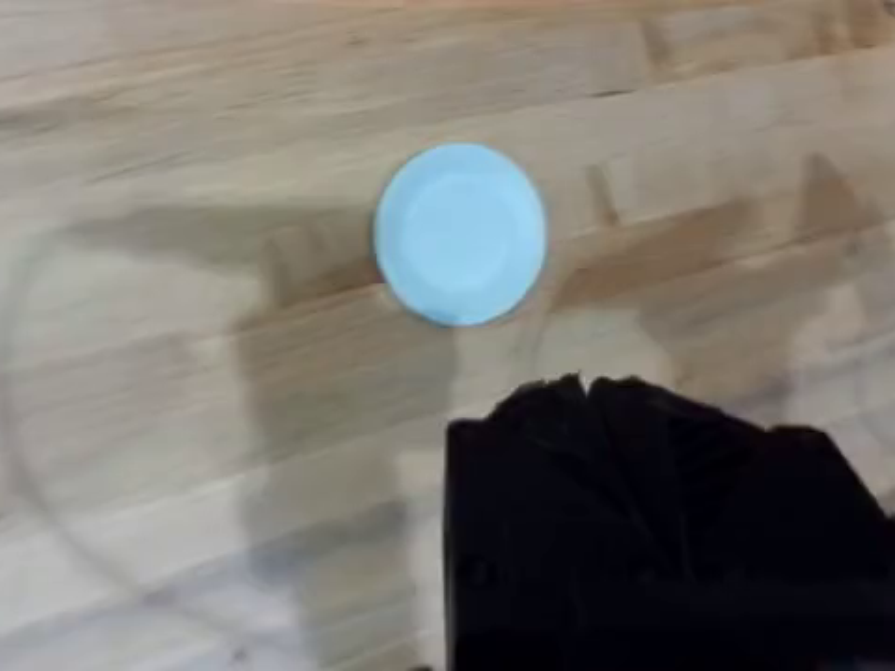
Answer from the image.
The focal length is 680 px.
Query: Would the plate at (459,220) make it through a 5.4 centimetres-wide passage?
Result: No
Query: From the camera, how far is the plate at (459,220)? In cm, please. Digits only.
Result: 43.7
